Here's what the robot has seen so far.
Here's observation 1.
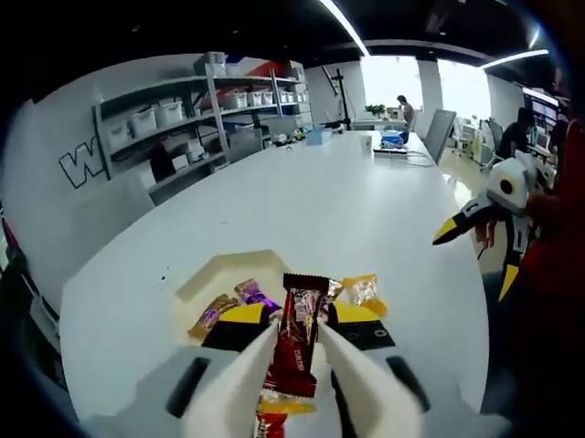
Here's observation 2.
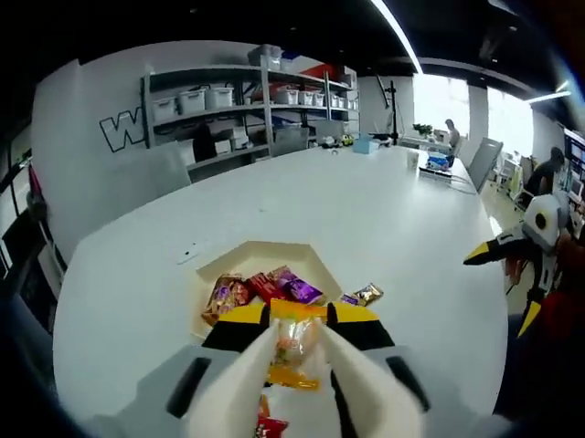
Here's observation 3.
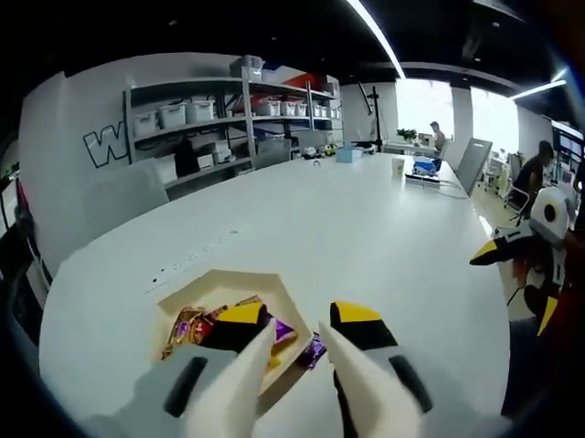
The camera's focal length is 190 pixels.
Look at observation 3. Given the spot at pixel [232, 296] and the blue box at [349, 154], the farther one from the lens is the blue box at [349, 154].
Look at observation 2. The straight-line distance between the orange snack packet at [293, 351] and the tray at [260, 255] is twenty-four centimetres.
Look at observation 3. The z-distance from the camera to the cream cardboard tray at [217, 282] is twenty-eight centimetres.
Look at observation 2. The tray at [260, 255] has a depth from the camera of thirty-three centimetres.
